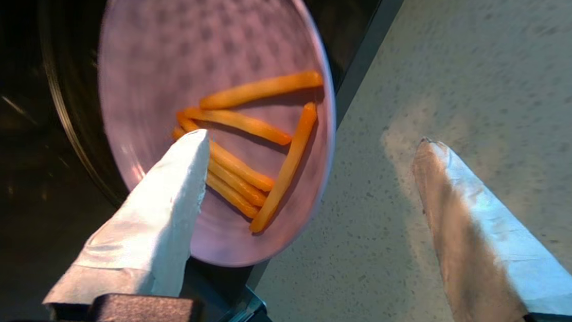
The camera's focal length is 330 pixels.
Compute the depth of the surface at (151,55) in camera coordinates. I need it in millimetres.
224 millimetres
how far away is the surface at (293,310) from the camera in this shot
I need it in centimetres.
30.6 centimetres
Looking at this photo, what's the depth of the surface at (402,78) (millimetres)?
208 millimetres
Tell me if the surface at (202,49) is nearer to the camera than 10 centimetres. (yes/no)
no
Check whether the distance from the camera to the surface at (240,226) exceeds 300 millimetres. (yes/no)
no
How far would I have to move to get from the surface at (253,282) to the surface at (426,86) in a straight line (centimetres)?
23.2 centimetres
